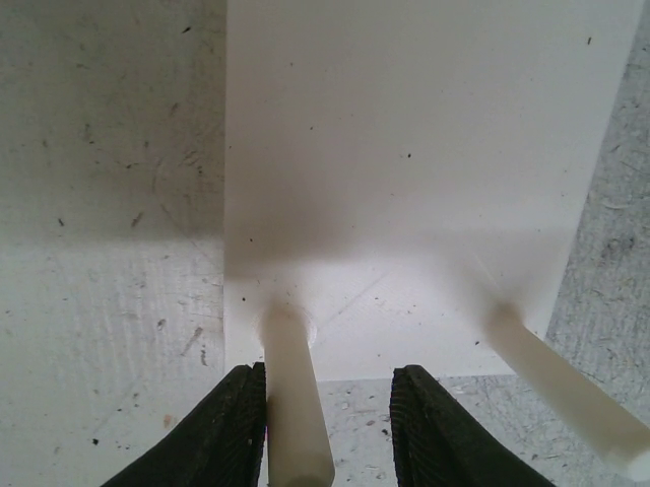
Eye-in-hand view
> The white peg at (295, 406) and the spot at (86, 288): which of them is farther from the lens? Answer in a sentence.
From the camera's viewpoint, the farther of the white peg at (295, 406) and the spot at (86, 288) is the spot at (86, 288).
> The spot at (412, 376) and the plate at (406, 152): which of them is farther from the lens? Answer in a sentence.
From the camera's viewpoint, the farther of the spot at (412, 376) and the plate at (406, 152) is the plate at (406, 152).
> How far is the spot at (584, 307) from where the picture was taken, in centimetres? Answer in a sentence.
From where the picture was taken, the spot at (584, 307) is about 16.8 centimetres away.
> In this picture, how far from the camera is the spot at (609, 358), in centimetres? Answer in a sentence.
In camera coordinates, the spot at (609, 358) has a depth of 18.0 centimetres.
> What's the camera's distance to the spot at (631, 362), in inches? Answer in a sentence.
The spot at (631, 362) has a depth from the camera of 7.2 inches.
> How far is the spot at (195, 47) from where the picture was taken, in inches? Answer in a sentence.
The camera sees the spot at (195, 47) at a depth of 4.4 inches.
